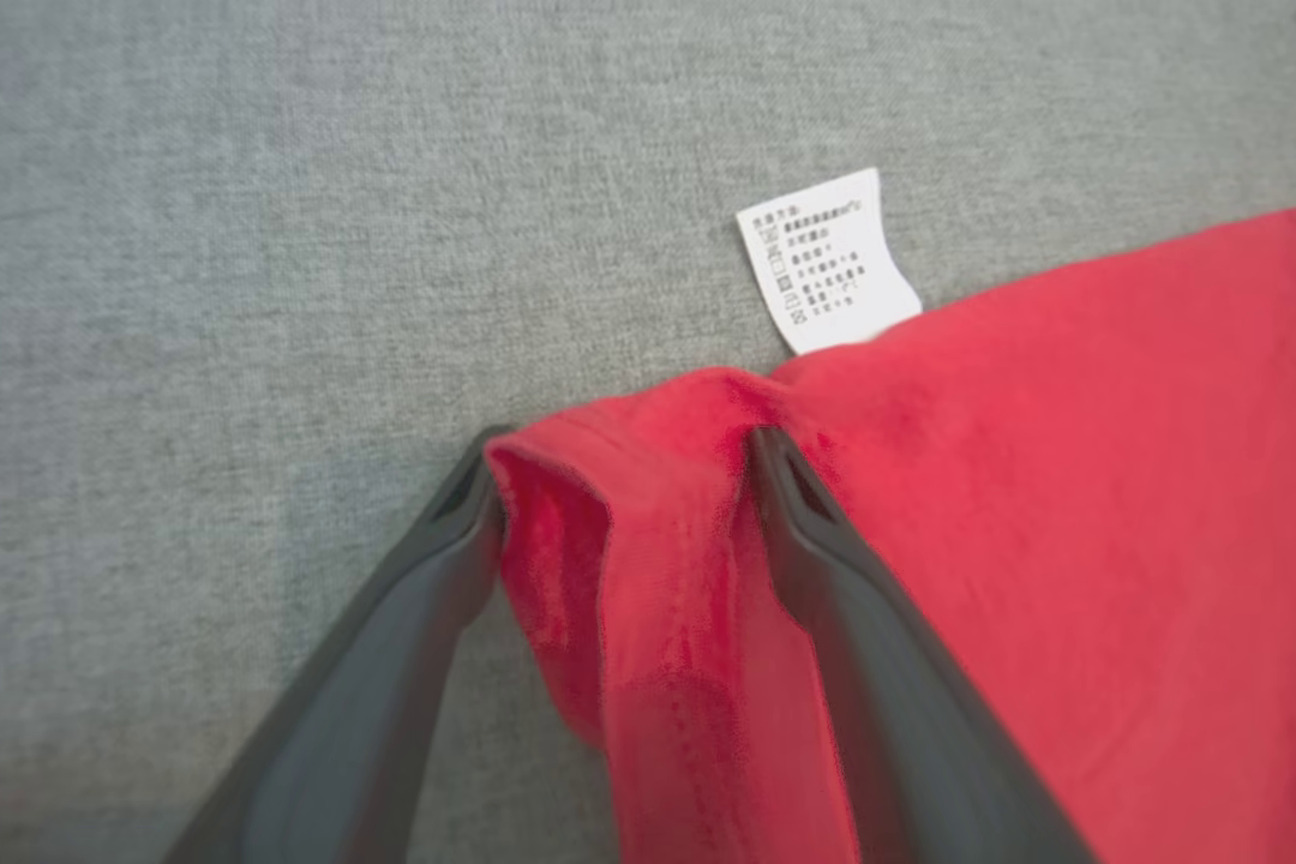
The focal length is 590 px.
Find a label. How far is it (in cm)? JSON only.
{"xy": [826, 257], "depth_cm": 10.9}
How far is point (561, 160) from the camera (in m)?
0.103
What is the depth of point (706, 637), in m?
0.091
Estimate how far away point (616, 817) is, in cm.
8.9
